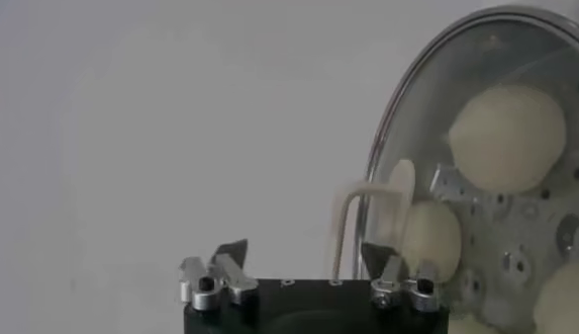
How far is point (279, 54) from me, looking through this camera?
46.1 cm

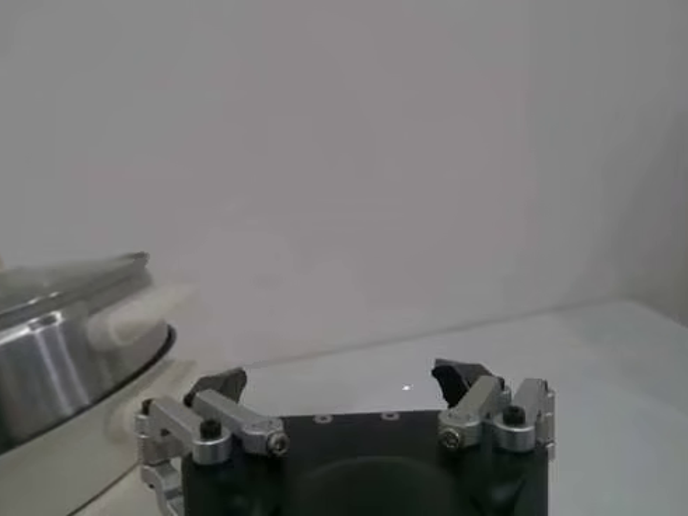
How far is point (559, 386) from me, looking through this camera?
46.0 cm

